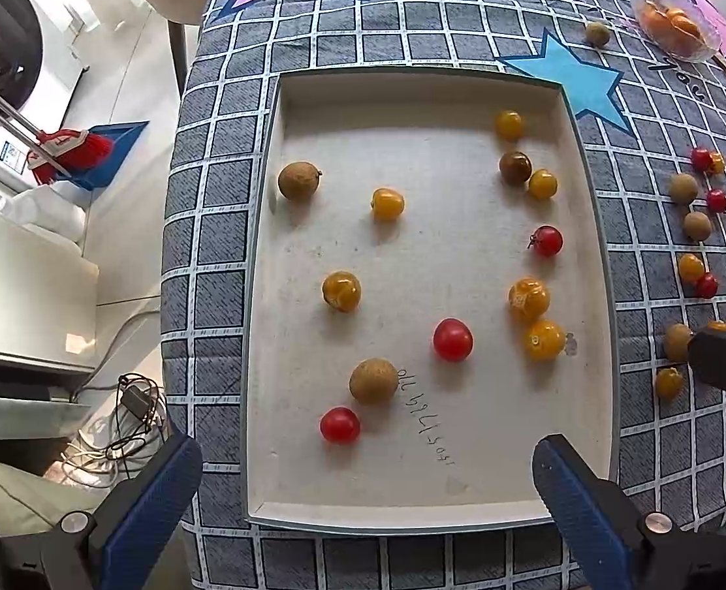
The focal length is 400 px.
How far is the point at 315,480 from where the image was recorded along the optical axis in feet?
0.703

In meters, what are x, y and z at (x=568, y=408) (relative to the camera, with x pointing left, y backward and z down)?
(-0.126, -0.217, 0.068)

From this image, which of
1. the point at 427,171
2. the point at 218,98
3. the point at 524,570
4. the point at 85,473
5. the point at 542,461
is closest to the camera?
the point at 542,461

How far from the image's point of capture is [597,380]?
8.26 inches

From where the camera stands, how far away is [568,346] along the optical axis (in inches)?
8.90

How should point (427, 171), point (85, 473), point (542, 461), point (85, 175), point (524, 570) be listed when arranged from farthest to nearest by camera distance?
point (85, 175), point (85, 473), point (427, 171), point (524, 570), point (542, 461)

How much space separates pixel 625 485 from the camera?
0.202m

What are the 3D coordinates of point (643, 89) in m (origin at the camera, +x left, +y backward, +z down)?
(-0.265, -0.279, -0.202)

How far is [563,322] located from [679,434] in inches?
5.11

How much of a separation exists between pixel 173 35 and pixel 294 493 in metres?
0.850

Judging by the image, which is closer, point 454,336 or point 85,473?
point 454,336

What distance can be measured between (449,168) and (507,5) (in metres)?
0.217

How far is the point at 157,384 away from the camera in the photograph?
0.764 metres

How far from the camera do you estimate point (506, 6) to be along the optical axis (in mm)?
298

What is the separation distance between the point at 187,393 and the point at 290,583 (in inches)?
5.35

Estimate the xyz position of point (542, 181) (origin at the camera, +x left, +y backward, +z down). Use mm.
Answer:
(-117, -237, -76)

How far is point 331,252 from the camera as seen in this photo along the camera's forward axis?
247 millimetres

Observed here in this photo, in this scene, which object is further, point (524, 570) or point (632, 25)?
point (632, 25)

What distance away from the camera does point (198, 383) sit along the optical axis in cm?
23.2

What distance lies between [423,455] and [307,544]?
0.089 metres

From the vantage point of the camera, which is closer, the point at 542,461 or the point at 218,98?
the point at 542,461

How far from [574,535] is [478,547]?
0.158 meters

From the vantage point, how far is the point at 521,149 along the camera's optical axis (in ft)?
0.857
